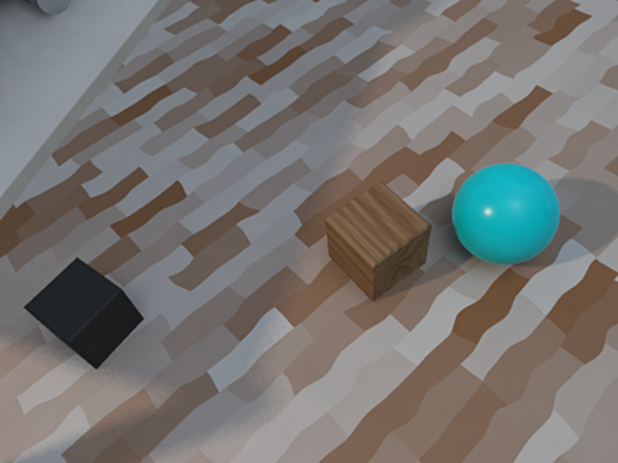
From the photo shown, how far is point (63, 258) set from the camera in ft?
0.942

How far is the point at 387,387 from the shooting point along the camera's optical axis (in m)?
0.233

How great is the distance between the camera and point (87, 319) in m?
0.230

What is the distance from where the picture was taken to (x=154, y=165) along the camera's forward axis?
1.049ft

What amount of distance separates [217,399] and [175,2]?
31.1cm

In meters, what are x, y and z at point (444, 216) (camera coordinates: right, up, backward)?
(0.070, 0.008, -0.281)

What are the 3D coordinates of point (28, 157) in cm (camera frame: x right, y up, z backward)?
(-16.3, 4.3, -31.9)

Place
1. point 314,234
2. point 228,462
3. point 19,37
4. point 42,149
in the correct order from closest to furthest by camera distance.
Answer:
1. point 228,462
2. point 314,234
3. point 42,149
4. point 19,37

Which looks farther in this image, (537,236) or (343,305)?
(343,305)

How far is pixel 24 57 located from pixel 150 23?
3.49 inches

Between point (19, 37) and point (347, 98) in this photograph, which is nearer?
point (347, 98)

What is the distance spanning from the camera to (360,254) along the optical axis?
0.234 meters

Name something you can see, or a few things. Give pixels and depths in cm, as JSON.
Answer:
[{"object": "block", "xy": [85, 312], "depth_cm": 23.2}]

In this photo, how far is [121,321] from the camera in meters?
0.247

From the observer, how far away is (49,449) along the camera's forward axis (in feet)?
0.756

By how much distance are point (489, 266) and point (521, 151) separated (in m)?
0.078

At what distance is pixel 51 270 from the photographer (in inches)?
11.15

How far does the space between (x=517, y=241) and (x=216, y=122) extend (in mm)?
192
